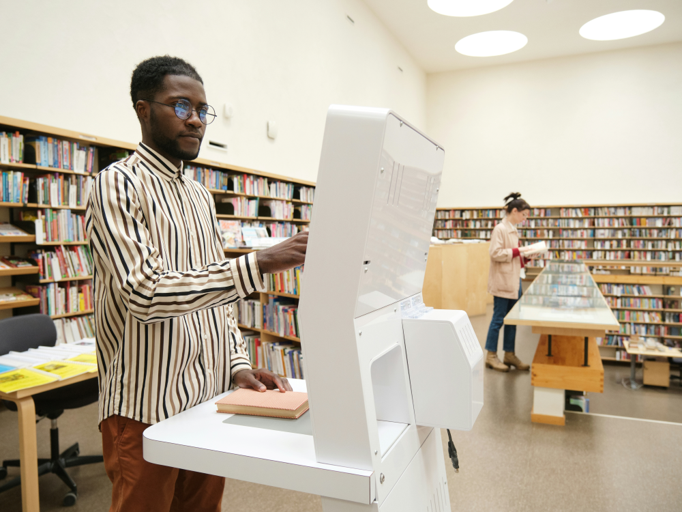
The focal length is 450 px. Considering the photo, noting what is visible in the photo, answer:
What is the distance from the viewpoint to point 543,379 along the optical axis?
336 centimetres

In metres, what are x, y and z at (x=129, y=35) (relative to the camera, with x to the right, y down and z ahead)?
(-1.91, -1.99, 4.09)

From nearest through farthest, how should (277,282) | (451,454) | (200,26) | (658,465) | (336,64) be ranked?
(451,454) < (658,465) < (277,282) < (200,26) < (336,64)

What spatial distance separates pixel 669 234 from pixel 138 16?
1009cm

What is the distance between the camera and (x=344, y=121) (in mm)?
710

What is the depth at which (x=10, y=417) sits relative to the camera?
3.25 meters

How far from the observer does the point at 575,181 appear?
1020 cm

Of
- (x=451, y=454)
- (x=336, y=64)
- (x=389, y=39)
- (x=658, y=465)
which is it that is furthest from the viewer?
(x=389, y=39)

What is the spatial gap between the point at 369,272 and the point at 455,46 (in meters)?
10.7

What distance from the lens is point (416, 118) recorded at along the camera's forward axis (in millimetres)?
10867

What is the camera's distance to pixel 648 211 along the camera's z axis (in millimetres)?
9391

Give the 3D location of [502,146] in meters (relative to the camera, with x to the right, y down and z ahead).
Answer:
(3.89, -2.63, 10.90)

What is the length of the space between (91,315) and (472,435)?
3.10m

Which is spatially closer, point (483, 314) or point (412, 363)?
point (412, 363)

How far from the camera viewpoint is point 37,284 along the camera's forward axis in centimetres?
333

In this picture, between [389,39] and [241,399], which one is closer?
[241,399]

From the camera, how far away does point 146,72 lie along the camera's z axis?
1.10 meters

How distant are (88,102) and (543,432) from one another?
4426mm

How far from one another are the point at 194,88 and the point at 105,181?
0.34 m

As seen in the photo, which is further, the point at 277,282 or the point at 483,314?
the point at 483,314

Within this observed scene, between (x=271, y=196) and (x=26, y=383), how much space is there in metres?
4.21

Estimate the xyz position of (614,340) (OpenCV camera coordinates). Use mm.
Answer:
(4368, 1358, 7250)

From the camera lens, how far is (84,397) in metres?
2.46
